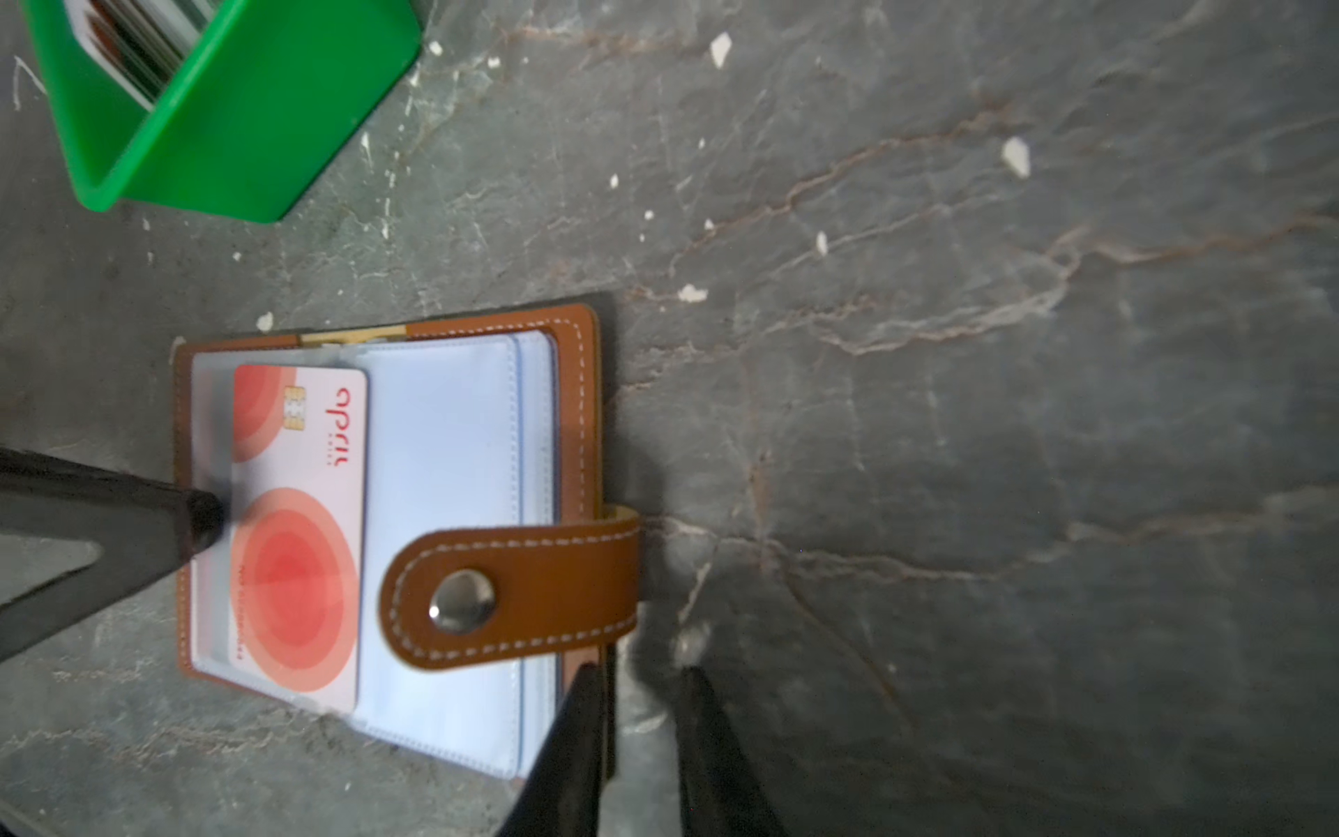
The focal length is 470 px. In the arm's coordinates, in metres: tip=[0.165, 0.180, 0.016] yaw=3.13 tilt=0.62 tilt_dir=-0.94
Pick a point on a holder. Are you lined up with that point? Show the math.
Holder: pixel (579, 434)
Going straight down, the gripper lands at: (653, 665)
Gap right in the image ≈ -0.014 m
Gap up in the image ≈ 0.048 m
Image right, in the arm's axes = (cos(yaw), sin(yaw)) = (cos(3.13), sin(3.13)) = (-1.000, 0.012)
Image up, in the arm's axes = (-sin(yaw), cos(yaw)) = (-0.012, -1.000)
Move = gap right × image right + gap up × image up = -0.014 × (-1.000, 0.012) + 0.048 × (-0.012, -1.000) = (0.013, -0.048) m
Target = tip + move = (0.165, 0.180) + (0.013, -0.048) = (0.178, 0.132) m
Length of the move = √(0.013² + (-0.048)²) = 0.050 m
Lined up (within 0.02 m)? 0.050 ≥ 0.02, so no
